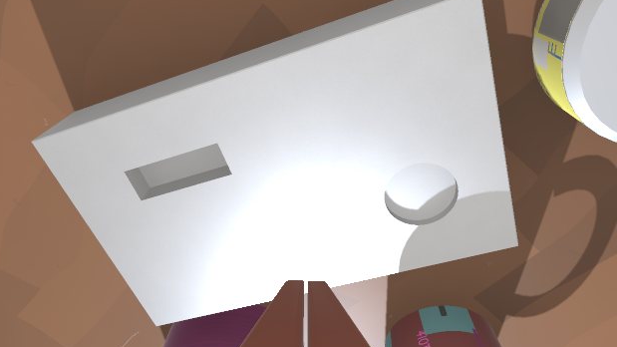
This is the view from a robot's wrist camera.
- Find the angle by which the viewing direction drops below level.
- about 62°
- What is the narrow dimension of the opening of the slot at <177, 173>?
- about 1.5 centimetres
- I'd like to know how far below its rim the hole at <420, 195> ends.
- about 0.4 centimetres
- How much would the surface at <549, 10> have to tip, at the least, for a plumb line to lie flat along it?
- about 0°
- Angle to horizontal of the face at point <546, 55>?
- about 90°
